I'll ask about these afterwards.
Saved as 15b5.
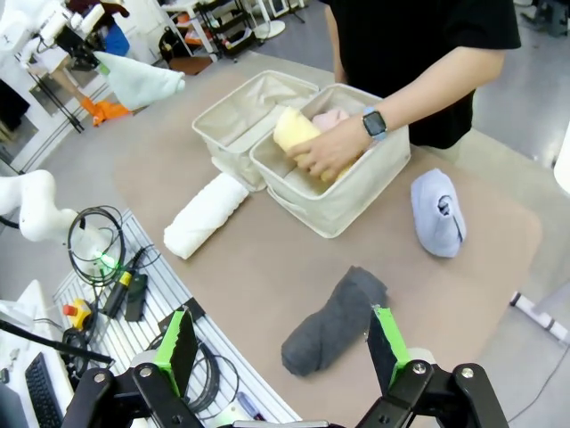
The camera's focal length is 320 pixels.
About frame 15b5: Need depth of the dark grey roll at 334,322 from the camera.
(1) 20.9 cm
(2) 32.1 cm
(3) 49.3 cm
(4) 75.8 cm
(3) 49.3 cm
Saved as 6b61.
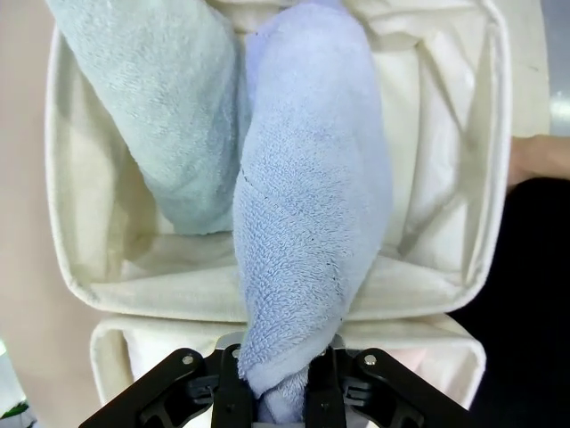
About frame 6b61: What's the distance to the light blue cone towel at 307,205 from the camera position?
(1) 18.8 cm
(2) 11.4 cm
(2) 11.4 cm
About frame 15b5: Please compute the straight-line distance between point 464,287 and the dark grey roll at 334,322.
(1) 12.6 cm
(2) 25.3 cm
(2) 25.3 cm
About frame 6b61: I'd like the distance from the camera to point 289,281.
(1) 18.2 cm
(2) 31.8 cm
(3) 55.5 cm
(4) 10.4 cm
(4) 10.4 cm
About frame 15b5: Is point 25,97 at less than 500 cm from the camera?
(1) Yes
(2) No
(1) Yes
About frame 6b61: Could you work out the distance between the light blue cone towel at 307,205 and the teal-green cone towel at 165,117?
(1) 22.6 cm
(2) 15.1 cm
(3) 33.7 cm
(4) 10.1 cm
(4) 10.1 cm
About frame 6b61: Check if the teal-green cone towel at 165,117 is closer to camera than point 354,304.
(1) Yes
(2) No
(1) Yes
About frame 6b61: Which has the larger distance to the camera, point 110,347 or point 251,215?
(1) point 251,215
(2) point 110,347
(2) point 110,347
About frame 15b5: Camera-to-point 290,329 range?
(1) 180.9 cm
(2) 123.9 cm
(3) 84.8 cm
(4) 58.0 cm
(4) 58.0 cm
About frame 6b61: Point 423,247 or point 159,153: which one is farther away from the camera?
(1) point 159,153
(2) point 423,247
(2) point 423,247
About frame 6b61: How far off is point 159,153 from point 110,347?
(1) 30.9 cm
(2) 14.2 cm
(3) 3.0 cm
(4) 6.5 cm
(2) 14.2 cm
